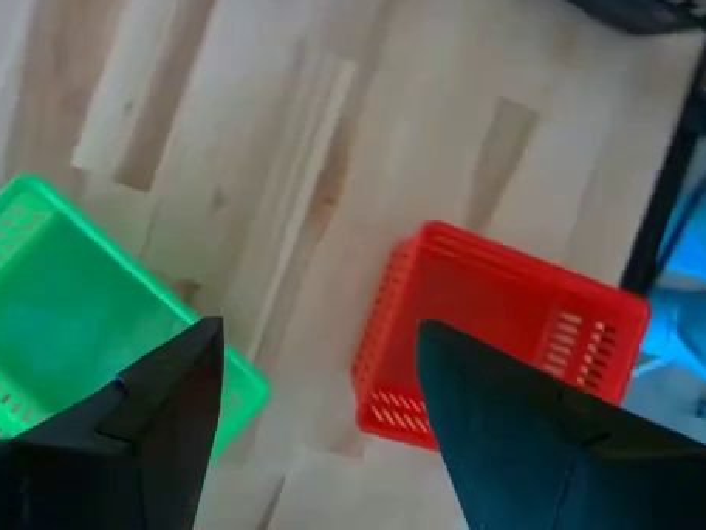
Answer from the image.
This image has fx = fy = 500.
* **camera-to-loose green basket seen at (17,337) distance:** 27 centimeters
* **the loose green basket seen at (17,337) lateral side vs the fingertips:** left
